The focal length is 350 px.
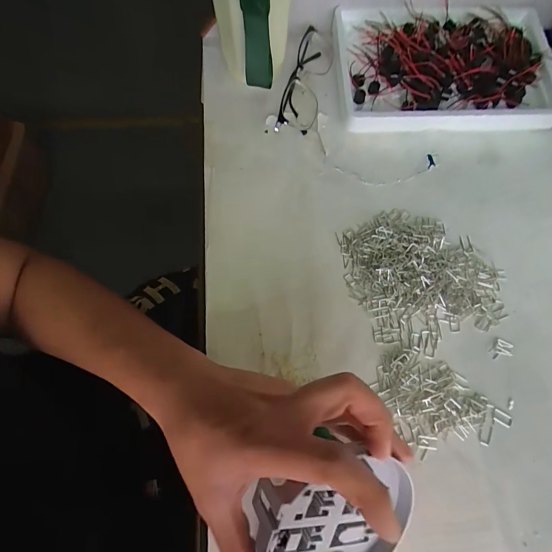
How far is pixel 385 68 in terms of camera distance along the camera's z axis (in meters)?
0.389

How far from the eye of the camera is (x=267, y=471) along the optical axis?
18.4 cm

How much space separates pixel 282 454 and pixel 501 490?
0.207 metres

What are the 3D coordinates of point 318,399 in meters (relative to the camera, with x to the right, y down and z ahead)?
(0.024, 0.071, 0.199)

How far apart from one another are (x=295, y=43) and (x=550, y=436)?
0.496 m

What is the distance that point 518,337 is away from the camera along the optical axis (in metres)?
0.310

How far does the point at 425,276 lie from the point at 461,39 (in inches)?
11.88

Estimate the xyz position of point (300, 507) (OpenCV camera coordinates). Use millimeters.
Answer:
(14, 135, 202)

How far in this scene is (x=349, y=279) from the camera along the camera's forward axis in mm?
326

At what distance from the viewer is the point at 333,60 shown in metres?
0.400

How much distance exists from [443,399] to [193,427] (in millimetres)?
204

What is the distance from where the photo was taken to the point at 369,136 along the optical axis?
375mm

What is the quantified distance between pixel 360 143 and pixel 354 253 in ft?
0.421

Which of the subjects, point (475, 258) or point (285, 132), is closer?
point (475, 258)

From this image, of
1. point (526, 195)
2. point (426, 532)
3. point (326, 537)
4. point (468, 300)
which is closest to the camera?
point (326, 537)

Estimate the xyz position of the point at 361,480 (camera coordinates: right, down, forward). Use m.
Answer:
(0.042, 0.100, 0.170)

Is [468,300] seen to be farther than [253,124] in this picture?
No

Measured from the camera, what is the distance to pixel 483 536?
0.845 ft

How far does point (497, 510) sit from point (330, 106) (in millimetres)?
407

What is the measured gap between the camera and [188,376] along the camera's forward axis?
239mm

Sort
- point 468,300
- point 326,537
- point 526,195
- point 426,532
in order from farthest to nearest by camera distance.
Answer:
point 526,195
point 468,300
point 426,532
point 326,537

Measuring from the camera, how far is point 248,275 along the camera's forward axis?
0.317m

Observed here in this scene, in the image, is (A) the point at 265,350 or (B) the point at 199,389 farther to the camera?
(A) the point at 265,350
